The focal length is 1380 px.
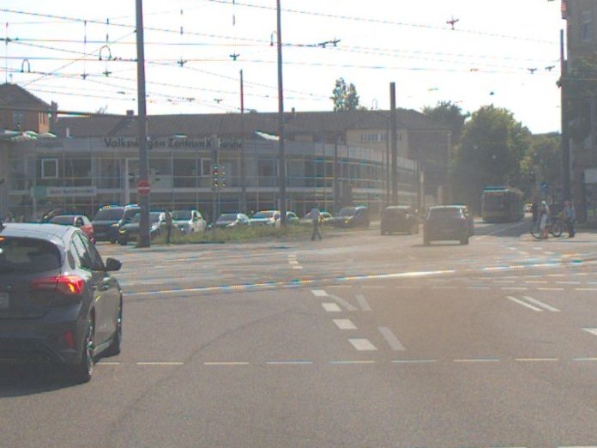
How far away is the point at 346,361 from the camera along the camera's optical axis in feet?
49.5

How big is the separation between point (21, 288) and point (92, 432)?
2.49 metres

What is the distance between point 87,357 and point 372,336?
6.48m

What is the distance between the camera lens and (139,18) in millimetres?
59147

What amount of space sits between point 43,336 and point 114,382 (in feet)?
3.87

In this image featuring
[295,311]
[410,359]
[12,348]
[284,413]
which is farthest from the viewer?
[295,311]

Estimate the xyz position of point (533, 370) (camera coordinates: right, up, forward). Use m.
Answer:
(2.36, -1.40, 14.00)

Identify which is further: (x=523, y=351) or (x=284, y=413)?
(x=523, y=351)

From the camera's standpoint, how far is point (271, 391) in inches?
485

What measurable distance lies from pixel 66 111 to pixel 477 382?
48436 millimetres

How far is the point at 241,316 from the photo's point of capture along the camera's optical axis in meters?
21.1

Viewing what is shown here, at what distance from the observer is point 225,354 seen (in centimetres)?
1590

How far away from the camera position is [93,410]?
1104 cm

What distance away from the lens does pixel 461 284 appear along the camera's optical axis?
27.8m

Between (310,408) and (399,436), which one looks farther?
(310,408)

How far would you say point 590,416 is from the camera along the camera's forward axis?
10827 mm

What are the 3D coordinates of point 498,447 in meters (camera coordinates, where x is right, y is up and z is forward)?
(1.35, -1.43, 9.36)

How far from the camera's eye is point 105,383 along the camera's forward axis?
1293cm

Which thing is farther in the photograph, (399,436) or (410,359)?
(410,359)

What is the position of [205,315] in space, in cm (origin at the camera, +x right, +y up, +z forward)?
(-142, -133, 2109)

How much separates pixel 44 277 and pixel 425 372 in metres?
4.13

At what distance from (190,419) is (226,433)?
621mm

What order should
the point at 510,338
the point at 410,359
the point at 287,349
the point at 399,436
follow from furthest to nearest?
the point at 510,338, the point at 287,349, the point at 410,359, the point at 399,436
